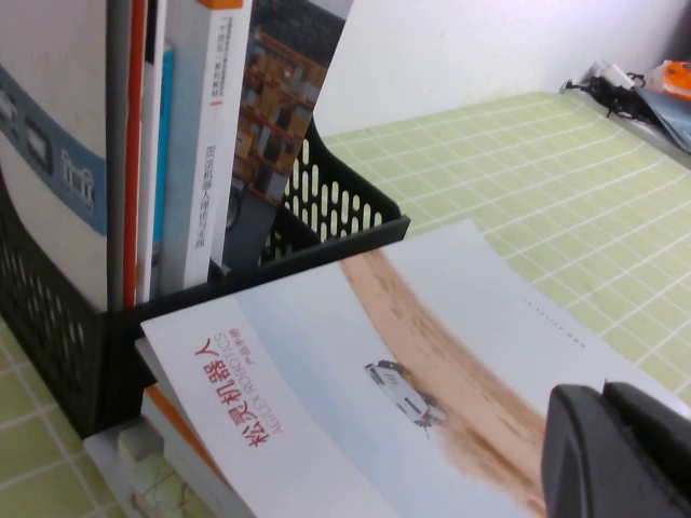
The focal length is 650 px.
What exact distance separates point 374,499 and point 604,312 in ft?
1.438

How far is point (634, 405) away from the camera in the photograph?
4.07 inches

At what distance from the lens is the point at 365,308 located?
427mm

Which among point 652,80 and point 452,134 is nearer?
point 452,134

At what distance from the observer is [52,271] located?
1.252 feet

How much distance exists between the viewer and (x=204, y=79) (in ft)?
0.992

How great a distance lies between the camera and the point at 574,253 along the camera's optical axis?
2.468ft

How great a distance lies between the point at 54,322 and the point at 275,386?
5.83 inches

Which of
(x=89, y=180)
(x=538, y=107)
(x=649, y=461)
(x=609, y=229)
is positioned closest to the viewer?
(x=649, y=461)

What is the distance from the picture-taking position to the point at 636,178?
0.962 m

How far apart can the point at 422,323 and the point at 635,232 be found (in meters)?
0.508

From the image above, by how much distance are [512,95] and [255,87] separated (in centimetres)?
76.7

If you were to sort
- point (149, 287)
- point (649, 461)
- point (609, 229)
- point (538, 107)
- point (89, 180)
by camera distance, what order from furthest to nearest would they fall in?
1. point (538, 107)
2. point (609, 229)
3. point (149, 287)
4. point (89, 180)
5. point (649, 461)

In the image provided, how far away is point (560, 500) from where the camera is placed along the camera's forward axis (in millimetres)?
106

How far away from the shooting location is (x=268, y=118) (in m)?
0.428

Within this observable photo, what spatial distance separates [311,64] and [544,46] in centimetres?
78.2

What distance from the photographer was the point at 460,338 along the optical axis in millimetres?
435

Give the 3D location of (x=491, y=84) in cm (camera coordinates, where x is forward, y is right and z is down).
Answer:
(102.9, 22.5, -28.3)

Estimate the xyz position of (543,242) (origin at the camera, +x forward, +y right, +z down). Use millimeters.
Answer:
(754, 224, -27)

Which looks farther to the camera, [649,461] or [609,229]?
[609,229]

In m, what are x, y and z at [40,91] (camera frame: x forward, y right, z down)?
(0.314, -0.145, -0.083)

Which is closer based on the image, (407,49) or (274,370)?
(274,370)

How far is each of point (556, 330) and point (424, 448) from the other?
0.554 ft
